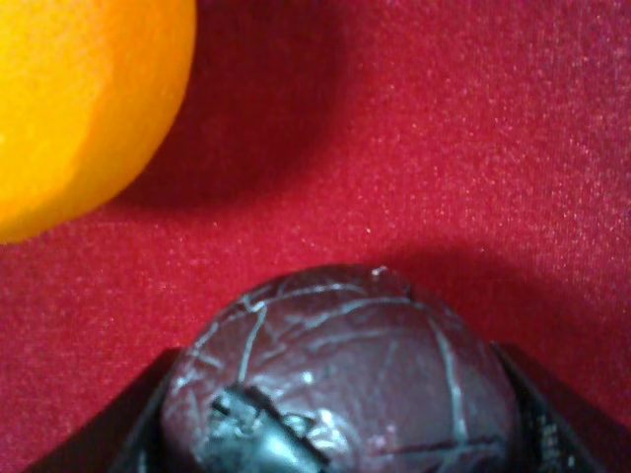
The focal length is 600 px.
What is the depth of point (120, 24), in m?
0.078
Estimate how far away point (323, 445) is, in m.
0.075
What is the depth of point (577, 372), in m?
0.154
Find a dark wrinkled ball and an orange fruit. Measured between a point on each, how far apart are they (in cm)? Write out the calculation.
Dark wrinkled ball: pixel (349, 350), depth ≈ 8.0 cm
Orange fruit: pixel (95, 71), depth ≈ 7.8 cm
Difference across the image ≈ 4.9 cm
Depth difference = 8.0 - 7.8 = 0.2 cm
Total distance = √(difference across the image² + depth difference²) = √(4.9² + 0.2²) = 4.9 cm
